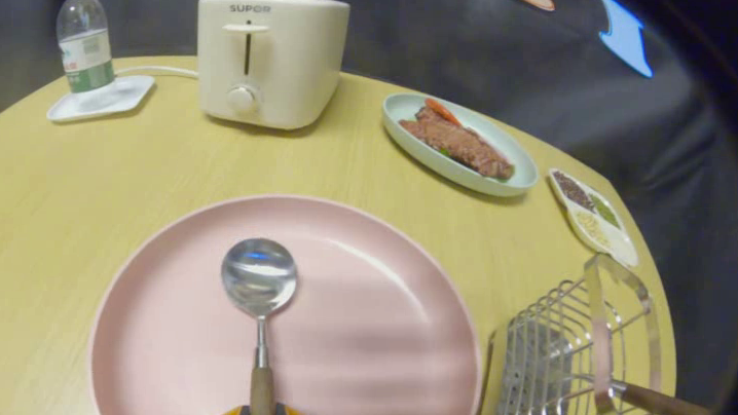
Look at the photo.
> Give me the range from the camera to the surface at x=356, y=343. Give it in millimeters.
about 177 millimetres
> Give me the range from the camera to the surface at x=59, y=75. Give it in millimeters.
about 516 millimetres
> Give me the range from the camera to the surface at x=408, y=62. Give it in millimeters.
about 604 millimetres
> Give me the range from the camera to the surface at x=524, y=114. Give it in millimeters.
about 629 millimetres
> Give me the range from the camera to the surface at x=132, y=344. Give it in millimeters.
about 126 millimetres
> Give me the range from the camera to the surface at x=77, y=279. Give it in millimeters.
about 152 millimetres
